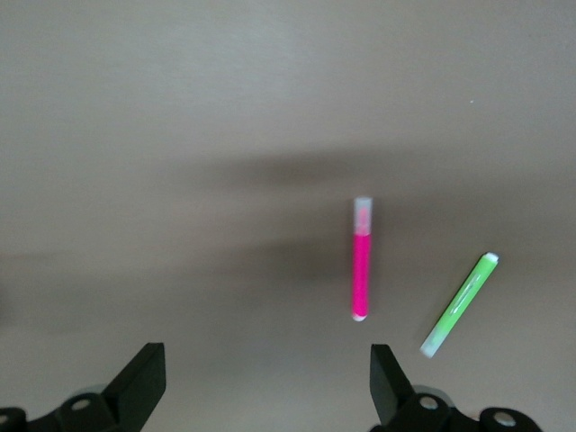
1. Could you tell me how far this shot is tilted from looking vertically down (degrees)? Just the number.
17
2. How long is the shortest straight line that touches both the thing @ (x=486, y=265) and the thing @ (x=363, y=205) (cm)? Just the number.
7
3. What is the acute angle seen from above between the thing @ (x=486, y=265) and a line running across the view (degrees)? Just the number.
65
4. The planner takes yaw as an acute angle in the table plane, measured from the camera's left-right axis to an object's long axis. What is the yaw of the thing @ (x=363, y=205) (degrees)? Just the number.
88
